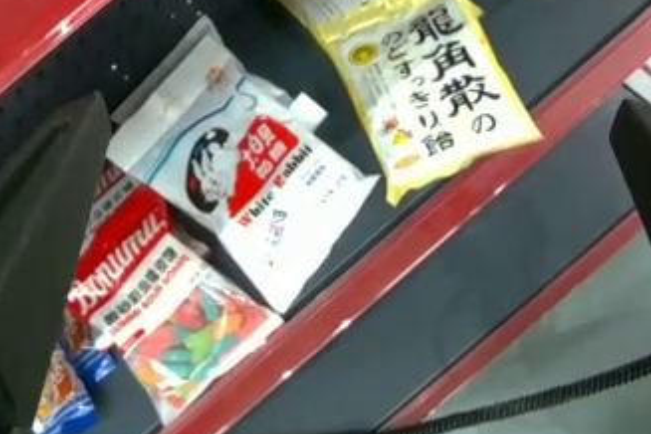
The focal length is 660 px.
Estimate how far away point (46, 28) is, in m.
0.197
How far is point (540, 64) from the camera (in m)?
0.560
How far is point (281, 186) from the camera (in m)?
0.551
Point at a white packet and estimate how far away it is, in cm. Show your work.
Position in the image: (212, 144)
Edges: (152, 91), (330, 247)
Span in the image = √((330 - 152)² + (247 - 91)²) = 237 px
Actual span ≈ 21.1 cm
Depth = focal length × actual span / span in the image = 660 × 21.1 / 237 = 58.8 cm
